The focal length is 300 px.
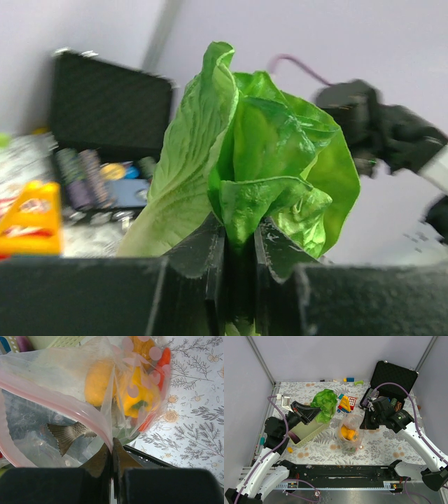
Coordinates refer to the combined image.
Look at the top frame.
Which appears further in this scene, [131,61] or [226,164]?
[131,61]

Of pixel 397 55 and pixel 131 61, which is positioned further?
pixel 131 61

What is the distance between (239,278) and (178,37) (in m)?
0.927

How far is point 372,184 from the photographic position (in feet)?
2.578

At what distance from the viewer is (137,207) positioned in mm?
646

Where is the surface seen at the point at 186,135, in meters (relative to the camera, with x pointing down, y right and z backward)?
(-0.014, -0.016, -0.134)

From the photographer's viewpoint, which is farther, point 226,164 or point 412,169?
point 412,169

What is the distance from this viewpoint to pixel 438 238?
481 mm

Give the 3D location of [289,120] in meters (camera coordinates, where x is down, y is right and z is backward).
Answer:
(-0.018, 0.025, -0.112)

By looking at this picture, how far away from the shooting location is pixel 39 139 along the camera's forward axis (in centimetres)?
74.0

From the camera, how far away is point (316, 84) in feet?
2.572

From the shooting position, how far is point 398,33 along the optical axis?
66.9 centimetres

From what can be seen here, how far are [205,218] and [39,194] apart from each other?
14.17 inches

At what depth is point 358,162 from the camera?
354 millimetres

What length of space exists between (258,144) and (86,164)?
0.647m

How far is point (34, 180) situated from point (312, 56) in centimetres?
70.2

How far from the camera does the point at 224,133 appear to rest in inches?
4.42

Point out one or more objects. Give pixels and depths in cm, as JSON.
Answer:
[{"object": "green leafy lettuce", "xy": [254, 160], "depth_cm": 11.2}]
